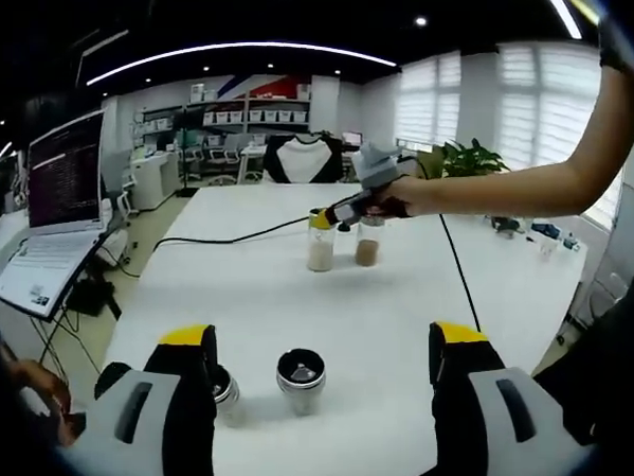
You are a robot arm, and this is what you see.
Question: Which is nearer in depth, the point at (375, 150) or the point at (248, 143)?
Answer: The point at (375, 150).

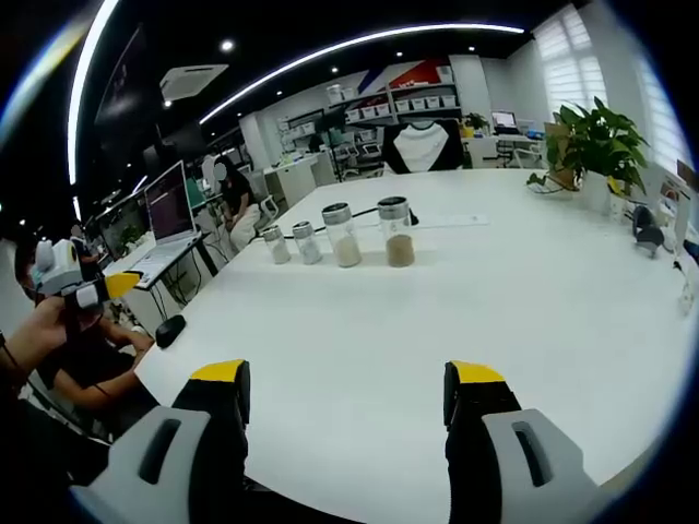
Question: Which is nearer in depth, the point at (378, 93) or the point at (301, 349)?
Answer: The point at (301, 349).

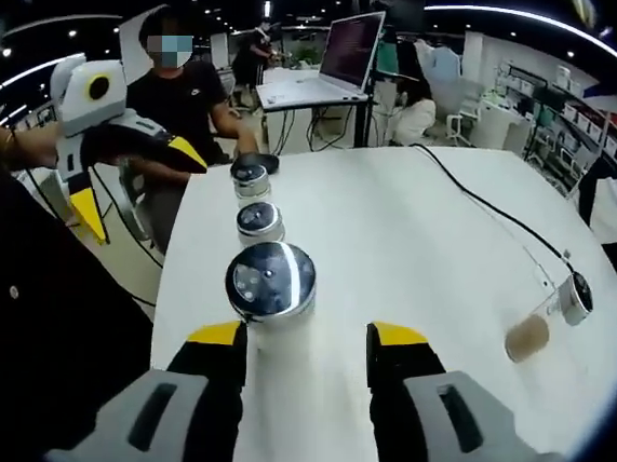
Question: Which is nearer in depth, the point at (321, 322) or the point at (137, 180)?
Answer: The point at (321, 322).

